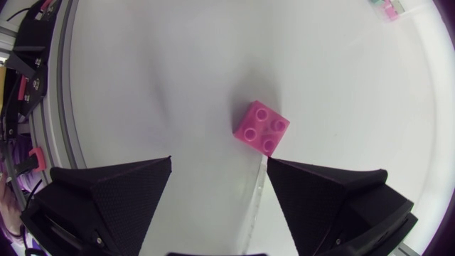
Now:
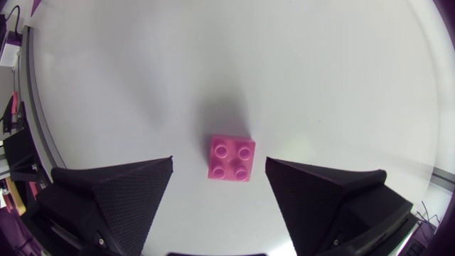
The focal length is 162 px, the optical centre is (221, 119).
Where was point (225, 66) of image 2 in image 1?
[282, 53]
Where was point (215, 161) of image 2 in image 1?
[251, 122]
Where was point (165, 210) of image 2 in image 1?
hidden
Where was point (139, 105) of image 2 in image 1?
[192, 47]
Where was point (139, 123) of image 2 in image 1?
[184, 63]
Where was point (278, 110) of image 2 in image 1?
[309, 109]
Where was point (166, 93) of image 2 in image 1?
[224, 49]
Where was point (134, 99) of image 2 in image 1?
[189, 40]
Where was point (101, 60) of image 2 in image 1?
out of view
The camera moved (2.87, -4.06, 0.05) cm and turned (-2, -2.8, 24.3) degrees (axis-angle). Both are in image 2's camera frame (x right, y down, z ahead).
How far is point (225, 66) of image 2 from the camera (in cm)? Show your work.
Match in image 1: (282, 53)
Lens distortion: too large to triangulate
Depth: about 12.7 cm
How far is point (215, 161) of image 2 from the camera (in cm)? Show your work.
Match in image 1: (251, 122)
Lens distortion: small
Corrected for the turn = (251, 122) rotated by (2, 2.8, -24.3) degrees = (256, 102)
Disparity in y = 102 - 161 = -59 px
Pixels from centre = 102 - 119 = -17 px
Depth = (focal length * move down - pixels from centre * move ahead) / disparity = (162 * (-4.06) - (-17) * 0.05) / (-59) = (-657.72 - (-0.85)) / (-59) = -656.87 / (-59) = 11.1 cm
